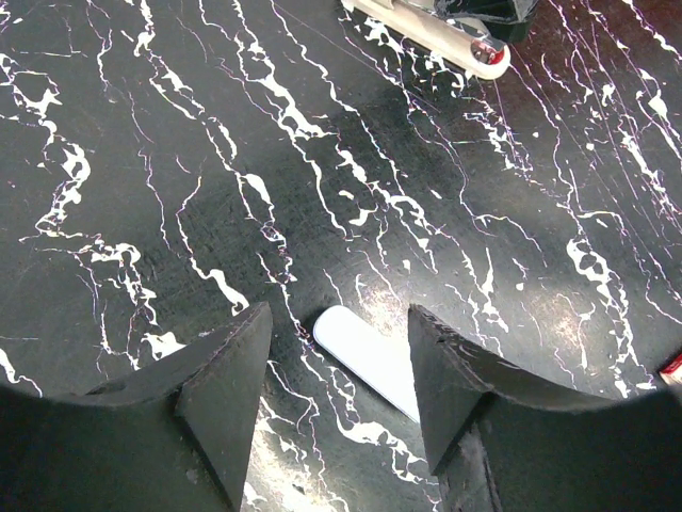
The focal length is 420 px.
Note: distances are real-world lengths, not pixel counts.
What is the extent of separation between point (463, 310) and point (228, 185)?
195 mm

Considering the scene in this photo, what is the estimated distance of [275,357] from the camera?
0.29 meters

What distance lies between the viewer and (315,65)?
32.0 cm

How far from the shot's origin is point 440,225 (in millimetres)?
316

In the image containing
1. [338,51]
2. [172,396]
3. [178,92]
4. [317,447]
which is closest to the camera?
[172,396]

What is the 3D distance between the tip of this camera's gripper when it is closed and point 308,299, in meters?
0.15

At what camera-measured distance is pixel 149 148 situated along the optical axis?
0.967 feet

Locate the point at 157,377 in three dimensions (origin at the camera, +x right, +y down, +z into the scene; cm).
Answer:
(-3.6, 2.3, 8.1)

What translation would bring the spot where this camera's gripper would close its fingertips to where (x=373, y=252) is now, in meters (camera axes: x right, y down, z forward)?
(0.025, -0.025, 0.157)

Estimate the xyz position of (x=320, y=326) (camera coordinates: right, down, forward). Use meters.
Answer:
(-0.014, 0.042, 0.258)

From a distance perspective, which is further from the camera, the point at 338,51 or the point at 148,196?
the point at 338,51

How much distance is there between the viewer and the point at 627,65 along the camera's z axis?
359mm

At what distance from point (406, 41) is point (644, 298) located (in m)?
0.28

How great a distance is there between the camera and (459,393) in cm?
8.5

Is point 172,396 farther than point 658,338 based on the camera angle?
No

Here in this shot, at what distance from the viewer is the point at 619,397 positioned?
316 mm

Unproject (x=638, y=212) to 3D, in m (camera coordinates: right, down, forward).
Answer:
(0.245, -0.039, 0.340)

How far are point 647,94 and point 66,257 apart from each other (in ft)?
1.57

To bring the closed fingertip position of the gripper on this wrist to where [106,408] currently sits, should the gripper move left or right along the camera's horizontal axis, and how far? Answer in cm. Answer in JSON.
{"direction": "left", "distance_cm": 2.6}

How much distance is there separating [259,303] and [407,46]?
0.917ft

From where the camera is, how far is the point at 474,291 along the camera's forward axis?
1.024ft

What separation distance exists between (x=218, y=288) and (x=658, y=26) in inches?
17.35

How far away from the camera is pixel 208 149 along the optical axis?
0.985 ft

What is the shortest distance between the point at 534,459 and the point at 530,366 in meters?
0.28

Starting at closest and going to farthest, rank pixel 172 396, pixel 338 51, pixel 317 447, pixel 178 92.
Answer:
pixel 172 396 → pixel 317 447 → pixel 178 92 → pixel 338 51

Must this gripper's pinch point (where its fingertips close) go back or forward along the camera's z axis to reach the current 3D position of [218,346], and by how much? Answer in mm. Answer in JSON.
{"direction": "back", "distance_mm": 49}

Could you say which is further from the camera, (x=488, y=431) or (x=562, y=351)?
(x=562, y=351)
